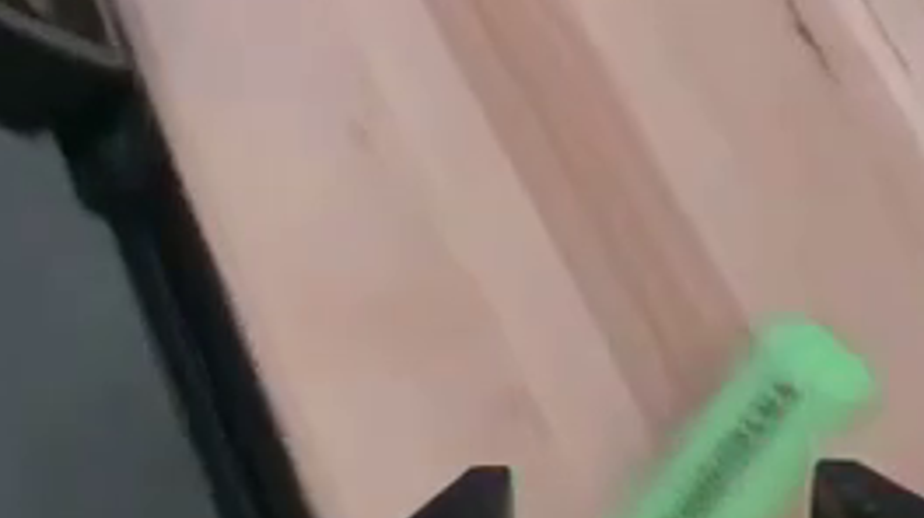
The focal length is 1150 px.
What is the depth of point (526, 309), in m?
0.229
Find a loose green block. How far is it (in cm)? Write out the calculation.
Location: (729, 470)
Edge pixels: (681, 431), (787, 510)
Apparent size = sqrt((787 - 681)^2 + (510 - 431)^2) = 132 px
Actual size: about 2.3 cm
Depth = focal length * actual size / apparent size = 1150 * 2.3 / 132 = 20.0 cm
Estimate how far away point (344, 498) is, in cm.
23.4
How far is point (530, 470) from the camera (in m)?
0.223
